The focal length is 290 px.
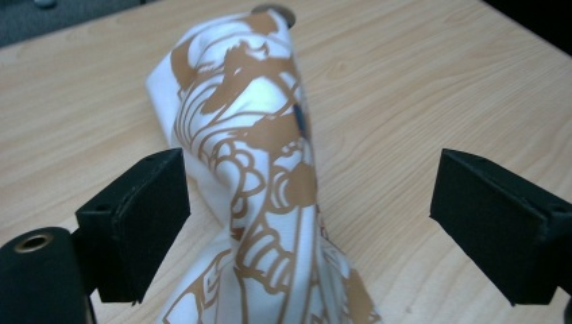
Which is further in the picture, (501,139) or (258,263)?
(501,139)

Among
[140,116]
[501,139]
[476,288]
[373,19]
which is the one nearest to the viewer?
[476,288]

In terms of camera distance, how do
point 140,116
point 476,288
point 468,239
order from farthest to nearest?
1. point 140,116
2. point 476,288
3. point 468,239

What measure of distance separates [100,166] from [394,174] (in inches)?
8.82

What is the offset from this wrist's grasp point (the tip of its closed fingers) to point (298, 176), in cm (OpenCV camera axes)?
(-0.4, 0.4, 1.6)

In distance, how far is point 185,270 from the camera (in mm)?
184

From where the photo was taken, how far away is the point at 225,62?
15.9cm

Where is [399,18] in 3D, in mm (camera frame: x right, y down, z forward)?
(132, -168, 339)

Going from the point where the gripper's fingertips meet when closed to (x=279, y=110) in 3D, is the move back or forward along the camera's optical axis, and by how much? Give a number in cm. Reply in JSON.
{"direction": "forward", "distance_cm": 3.0}

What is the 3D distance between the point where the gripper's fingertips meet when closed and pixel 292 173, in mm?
16

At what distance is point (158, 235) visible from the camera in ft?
0.266

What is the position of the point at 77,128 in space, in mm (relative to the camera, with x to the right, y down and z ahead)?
(-164, -26, 229)

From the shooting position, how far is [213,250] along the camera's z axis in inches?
7.13

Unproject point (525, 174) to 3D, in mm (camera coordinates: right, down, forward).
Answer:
(201, 11, 244)

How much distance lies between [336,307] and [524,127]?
270mm

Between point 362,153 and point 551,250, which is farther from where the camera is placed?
point 362,153

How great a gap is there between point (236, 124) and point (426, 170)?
0.173 metres

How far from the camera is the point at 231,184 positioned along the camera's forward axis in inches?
4.75

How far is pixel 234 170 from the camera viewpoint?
0.398ft

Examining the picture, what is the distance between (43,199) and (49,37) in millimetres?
174

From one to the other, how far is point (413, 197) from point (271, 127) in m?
0.144

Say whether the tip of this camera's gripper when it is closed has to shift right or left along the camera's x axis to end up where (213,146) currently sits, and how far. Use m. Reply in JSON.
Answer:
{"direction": "left", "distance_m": 0.043}

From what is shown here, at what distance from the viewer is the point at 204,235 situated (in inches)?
7.73

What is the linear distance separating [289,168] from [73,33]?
28.8 centimetres

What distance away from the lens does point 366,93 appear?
0.274m

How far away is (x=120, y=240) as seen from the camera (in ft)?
0.214
